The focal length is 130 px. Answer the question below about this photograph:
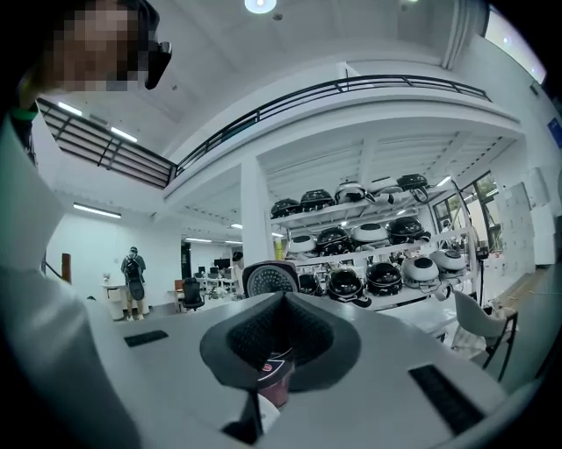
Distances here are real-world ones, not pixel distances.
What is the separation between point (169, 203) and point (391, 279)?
3.731 metres

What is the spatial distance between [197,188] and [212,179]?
386 mm

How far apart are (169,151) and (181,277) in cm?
429.7

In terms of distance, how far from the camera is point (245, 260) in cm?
126.7

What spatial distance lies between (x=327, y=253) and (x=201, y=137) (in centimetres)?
475.5

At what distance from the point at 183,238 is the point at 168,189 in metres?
2.985

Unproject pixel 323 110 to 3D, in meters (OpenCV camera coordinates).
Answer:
(0.433, -1.310, 1.147)

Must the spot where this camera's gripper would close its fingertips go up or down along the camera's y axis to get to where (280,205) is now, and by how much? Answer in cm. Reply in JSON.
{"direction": "up", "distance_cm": 28.7}

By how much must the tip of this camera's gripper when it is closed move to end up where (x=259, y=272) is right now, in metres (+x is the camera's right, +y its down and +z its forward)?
(-0.105, 0.142, 0.471)

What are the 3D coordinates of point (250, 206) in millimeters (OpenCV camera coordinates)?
(-349, -234, 1338)

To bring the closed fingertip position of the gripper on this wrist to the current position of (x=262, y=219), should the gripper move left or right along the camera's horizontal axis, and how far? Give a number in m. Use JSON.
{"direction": "left", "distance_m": 0.213}

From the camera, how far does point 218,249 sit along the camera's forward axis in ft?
20.146

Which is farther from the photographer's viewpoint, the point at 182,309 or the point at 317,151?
the point at 182,309

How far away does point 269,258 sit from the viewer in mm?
1294

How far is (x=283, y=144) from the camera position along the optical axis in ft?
4.298

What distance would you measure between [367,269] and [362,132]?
1.525m

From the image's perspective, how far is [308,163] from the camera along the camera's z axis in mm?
2051

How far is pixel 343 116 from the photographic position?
1.089 meters

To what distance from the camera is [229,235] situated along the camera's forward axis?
610.6 cm

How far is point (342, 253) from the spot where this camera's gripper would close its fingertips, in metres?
1.092

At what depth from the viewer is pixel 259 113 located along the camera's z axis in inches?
72.56

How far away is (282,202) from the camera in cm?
134.9

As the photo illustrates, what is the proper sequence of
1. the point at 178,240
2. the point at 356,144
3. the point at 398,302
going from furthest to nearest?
the point at 178,240 → the point at 356,144 → the point at 398,302

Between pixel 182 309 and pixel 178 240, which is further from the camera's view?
pixel 178 240

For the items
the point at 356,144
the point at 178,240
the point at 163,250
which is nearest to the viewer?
the point at 356,144

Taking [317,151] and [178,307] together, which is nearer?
[317,151]

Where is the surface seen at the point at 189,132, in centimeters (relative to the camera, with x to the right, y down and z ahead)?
(-285.9, -290.1, 295.5)
